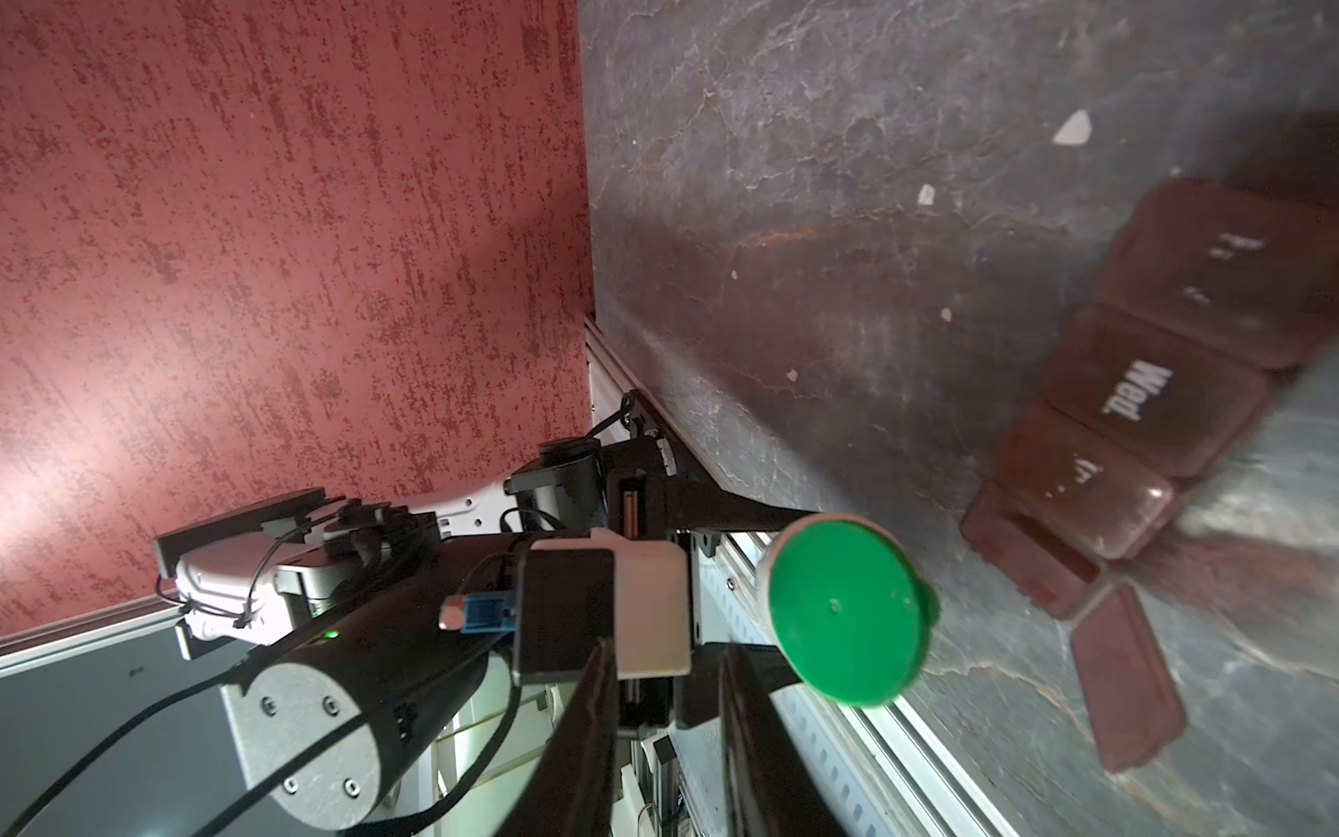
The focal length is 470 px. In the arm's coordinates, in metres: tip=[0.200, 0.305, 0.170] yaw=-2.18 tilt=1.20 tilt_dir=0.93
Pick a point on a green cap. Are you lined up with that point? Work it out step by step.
Green cap: at (853, 608)
Going straight down, the gripper lands at: (862, 596)
Error right in the image ≈ -0.001 m
Error up in the image ≈ -0.003 m
Image right, in the arm's axes = (cos(yaw), sin(yaw)) = (cos(-2.18), sin(-2.18)) = (-0.572, -0.820)
Image up, in the arm's axes = (-sin(yaw), cos(yaw)) = (0.820, -0.572)
Move = error right · image right + error up · image up = -0.001 · (-0.572, -0.820) + (-0.003) · (0.820, -0.572) = (-0.002, 0.003) m
New position = tip + move = (0.200, 0.305) + (-0.002, 0.003) = (0.198, 0.308) m
Length of the move = √((-0.002)² + 0.003²) = 0.004 m
Lined up (within 0.02 m)? 0.004 < 0.02, so yes
